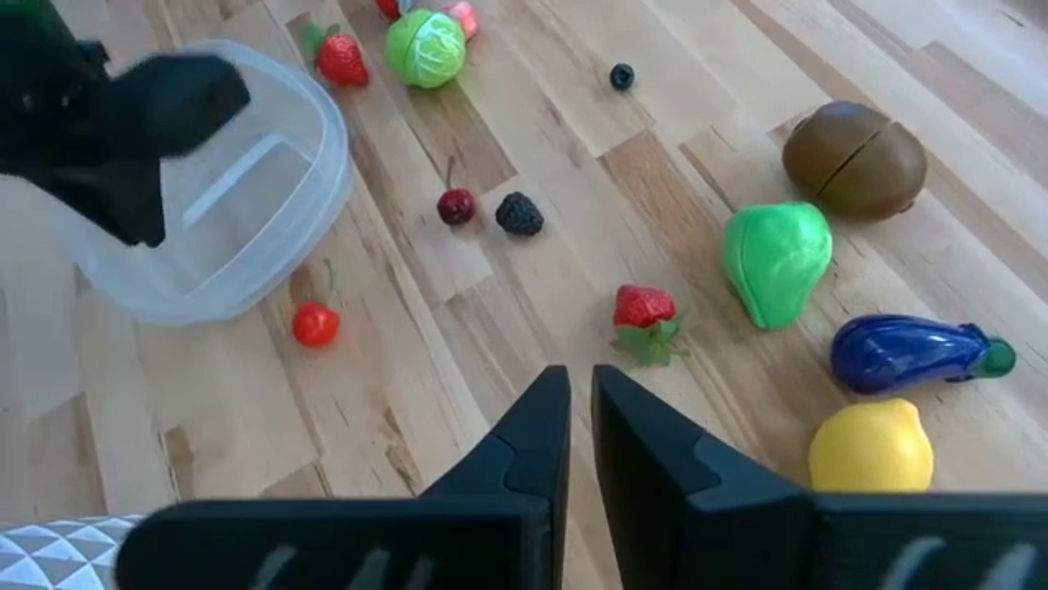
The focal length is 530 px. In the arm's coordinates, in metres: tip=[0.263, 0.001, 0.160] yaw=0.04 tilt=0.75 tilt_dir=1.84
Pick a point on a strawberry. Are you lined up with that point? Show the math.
Strawberry: at (644, 308)
Where the gripper would land, going straight down: (626, 453)
Gap right in the picture ≈ 0.015 m
Gap up in the picture ≈ 0.065 m
Picture right, in the arm's axes = (cos(yaw), sin(yaw)) = (cos(0.04), sin(0.04)) = (0.999, 0.040)
Picture up, in the arm's axes = (-sin(yaw), cos(yaw)) = (-0.040, 0.999)
Move = gap right · picture right + gap up · picture up = 0.015 · (0.999, 0.040) + 0.065 · (-0.040, 0.999) = (0.012, 0.066) m
Target = tip + move = (0.263, 0.001) + (0.012, 0.066) = (0.275, 0.067) m
Distance to move = √(0.012² + 0.066²) = 0.067 m
Lined up (within 0.02 m)? 0.067 ≥ 0.02, so no
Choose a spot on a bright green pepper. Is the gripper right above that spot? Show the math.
Bright green pepper: at (778, 259)
Where the gripper would land, going straight down: (626, 453)
Gap right in the picture ≈ 0.076 m
Gap up in the picture ≈ 0.081 m
Picture right, in the arm's axes = (cos(yaw), sin(yaw)) = (cos(0.04), sin(0.04)) = (0.999, 0.040)
Picture up, in the arm's axes = (-sin(yaw), cos(yaw)) = (-0.040, 0.999)
Move = gap right · picture right + gap up · picture up = 0.076 · (0.999, 0.040) + 0.081 · (-0.040, 0.999) = (0.073, 0.084) m
Target = tip + move = (0.263, 0.001) + (0.073, 0.084) = (0.336, 0.085) m
Distance to move = √(0.073² + 0.084²) = 0.111 m
Lined up (within 0.02 m)? 0.111 ≥ 0.02, so no
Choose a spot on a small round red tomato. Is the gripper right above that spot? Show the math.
Small round red tomato: at (315, 322)
Where the gripper would land, going straight down: (626, 453)
Gap right in the picture ≈ -0.169 m
Gap up in the picture ≈ 0.073 m
Picture right, in the arm's axes = (cos(yaw), sin(yaw)) = (cos(0.04), sin(0.04)) = (0.999, 0.040)
Picture up, in the arm's axes = (-sin(yaw), cos(yaw)) = (-0.040, 0.999)
Move = gap right · picture right + gap up · picture up = -0.169 · (0.999, 0.040) + 0.073 · (-0.040, 0.999) = (-0.172, 0.066) m
Target = tip + move = (0.263, 0.001) + (-0.172, 0.066) = (0.091, 0.067) m
Distance to move = √((-0.172)² + 0.066²) = 0.184 m
Lined up (within 0.02 m)? 0.184 ≥ 0.02, so no
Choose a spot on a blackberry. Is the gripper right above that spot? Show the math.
Blackberry: at (519, 213)
Where the gripper would land, going straight down: (626, 453)
Gap right in the picture ≈ -0.051 m
Gap up in the picture ≈ 0.130 m
Picture right, in the arm's axes = (cos(yaw), sin(yaw)) = (cos(0.04), sin(0.04)) = (0.999, 0.040)
Picture up, in the arm's axes = (-sin(yaw), cos(yaw)) = (-0.040, 0.999)
Move = gap right · picture right + gap up · picture up = -0.051 · (0.999, 0.040) + 0.130 · (-0.040, 0.999) = (-0.056, 0.128) m
Target = tip + move = (0.263, 0.001) + (-0.056, 0.128) = (0.207, 0.129) m
Distance to move = √((-0.056)² + 0.128²) = 0.140 m
Lined up (within 0.02 m)? 0.140 ≥ 0.02, so no
